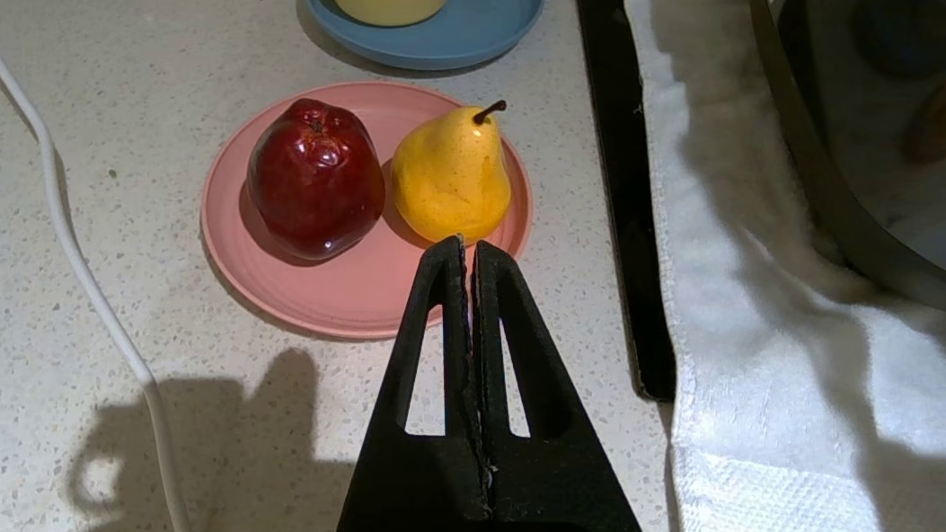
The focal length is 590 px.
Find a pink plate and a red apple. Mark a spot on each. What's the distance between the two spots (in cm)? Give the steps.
Pink plate: at (336, 297), depth ≈ 33.2 cm
Red apple: at (316, 187), depth ≈ 28.8 cm
Difference in the image plane ≈ 5.5 cm
Depth difference = 33.2 - 28.8 = 4.4 cm
Total distance = √(difference in the image plane² + depth difference²) = √(5.5² + 4.4²) = 7.0 cm
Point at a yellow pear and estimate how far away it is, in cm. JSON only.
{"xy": [448, 169], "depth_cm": 30.8}
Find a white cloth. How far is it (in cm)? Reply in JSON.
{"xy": [823, 438], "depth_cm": 30.2}
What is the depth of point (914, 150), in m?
0.288
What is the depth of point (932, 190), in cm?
28.5
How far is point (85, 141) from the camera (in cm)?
38.9
